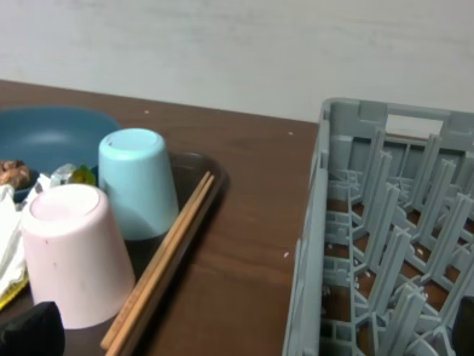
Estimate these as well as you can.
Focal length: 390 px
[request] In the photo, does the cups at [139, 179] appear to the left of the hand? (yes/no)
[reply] yes
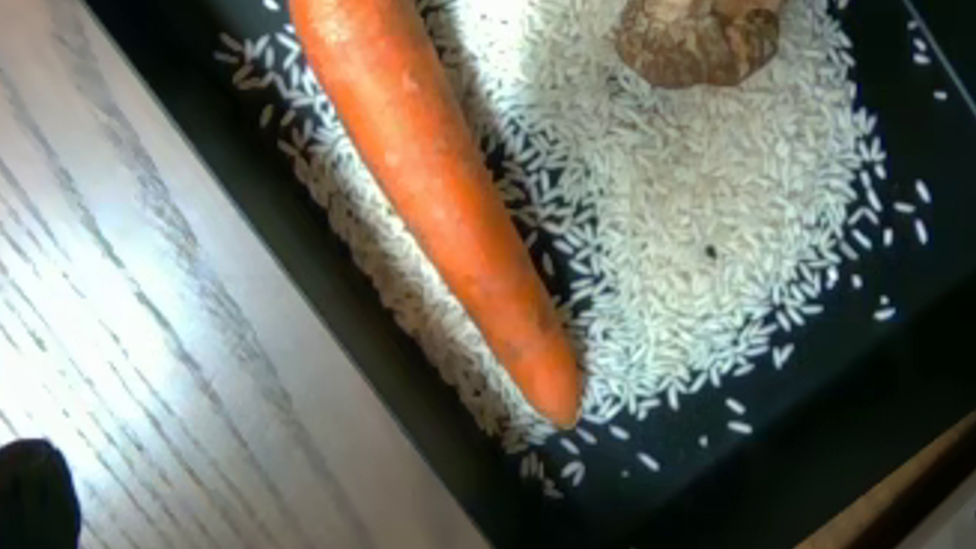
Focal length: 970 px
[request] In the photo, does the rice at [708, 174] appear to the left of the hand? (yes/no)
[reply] no
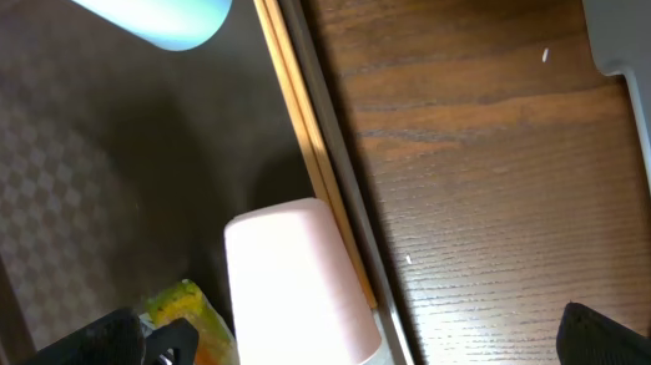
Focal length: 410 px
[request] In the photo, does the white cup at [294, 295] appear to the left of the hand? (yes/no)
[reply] yes
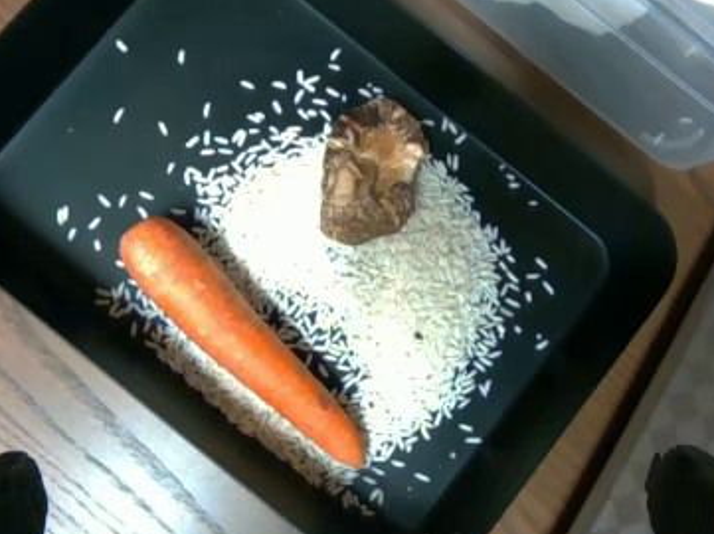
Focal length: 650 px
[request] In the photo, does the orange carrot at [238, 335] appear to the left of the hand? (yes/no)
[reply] yes
